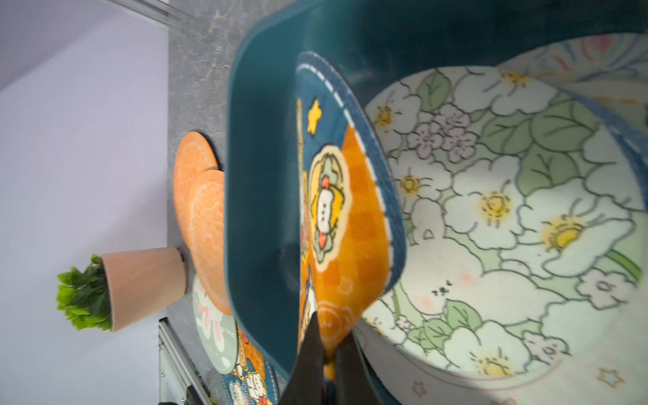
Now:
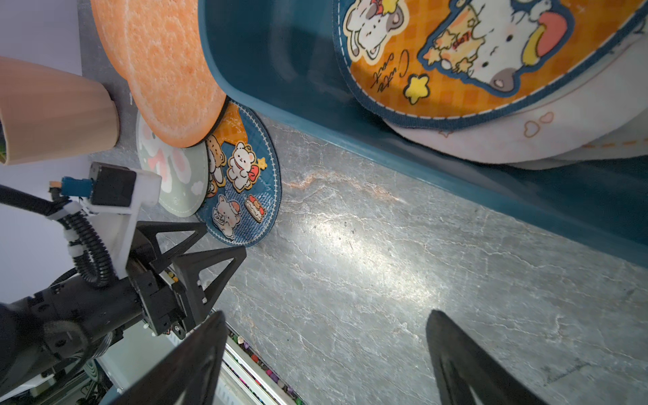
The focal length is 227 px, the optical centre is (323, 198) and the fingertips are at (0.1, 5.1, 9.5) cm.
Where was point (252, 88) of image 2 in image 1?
[258, 328]
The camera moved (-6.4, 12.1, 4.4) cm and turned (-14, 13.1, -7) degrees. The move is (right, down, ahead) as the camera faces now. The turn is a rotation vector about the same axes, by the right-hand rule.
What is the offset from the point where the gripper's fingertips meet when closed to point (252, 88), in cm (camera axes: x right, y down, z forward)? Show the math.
In image 1: (258, 328)
Lens distortion: small, but non-square pixels can throw off triangulation
Depth by eye ~ 16.2 cm
Right of the camera ~ -5.1 cm
Down from the camera ~ -7.3 cm
Offset = (right, down, depth) - fingertips = (-5.1, -7.3, 16.2) - (0.1, 5.1, 9.5) = (-5.2, -12.4, 6.7) cm
Between the fingers? no
